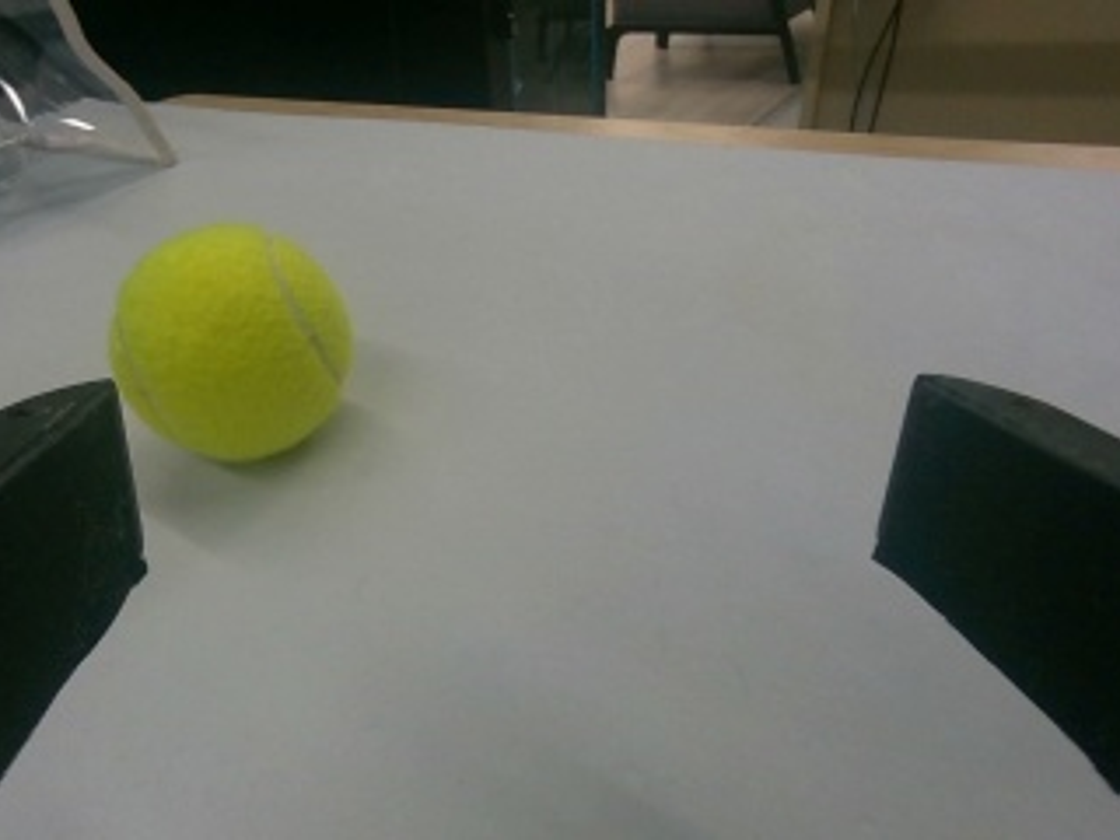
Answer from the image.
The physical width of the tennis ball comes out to six centimetres.
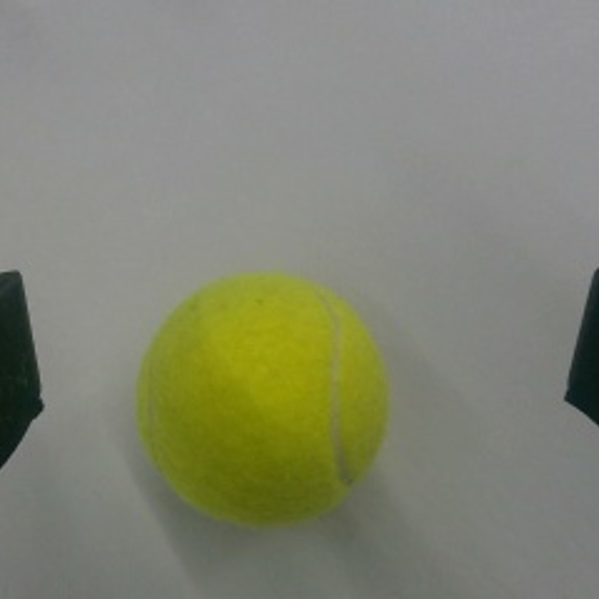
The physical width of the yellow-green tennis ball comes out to six centimetres.
